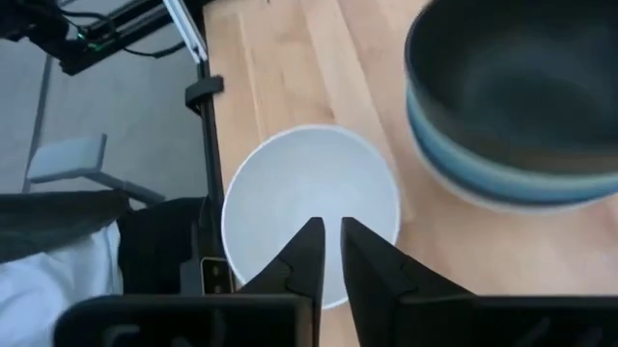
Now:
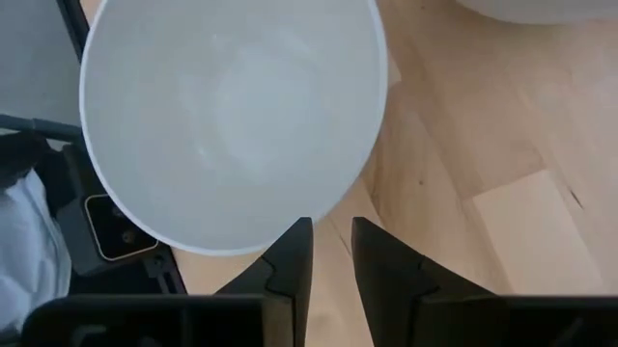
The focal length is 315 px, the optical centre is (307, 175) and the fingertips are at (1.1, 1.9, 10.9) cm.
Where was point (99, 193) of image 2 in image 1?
[214, 256]
